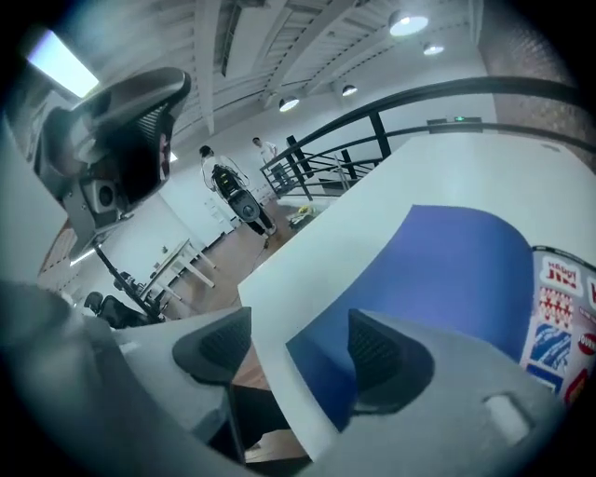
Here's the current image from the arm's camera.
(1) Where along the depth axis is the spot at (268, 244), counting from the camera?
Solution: That's 2.18 m.
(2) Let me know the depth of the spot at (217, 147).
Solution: I'd say 3.26 m.
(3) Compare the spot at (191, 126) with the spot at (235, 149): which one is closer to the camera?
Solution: The closer one is the spot at (191, 126).
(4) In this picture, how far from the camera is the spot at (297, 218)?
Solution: It's about 2.07 m away.
